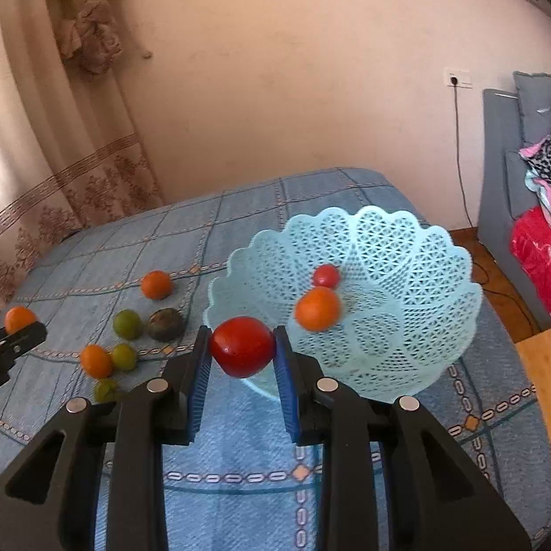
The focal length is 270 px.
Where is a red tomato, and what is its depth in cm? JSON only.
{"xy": [241, 344], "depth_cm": 10.7}
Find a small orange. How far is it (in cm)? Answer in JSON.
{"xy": [317, 311], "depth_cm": 20.5}
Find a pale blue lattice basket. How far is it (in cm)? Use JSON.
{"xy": [408, 293], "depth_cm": 21.2}
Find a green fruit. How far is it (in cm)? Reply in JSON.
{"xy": [126, 323], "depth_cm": 28.1}
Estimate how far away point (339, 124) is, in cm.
98.6
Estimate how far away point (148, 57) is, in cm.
86.6
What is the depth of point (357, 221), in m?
0.265
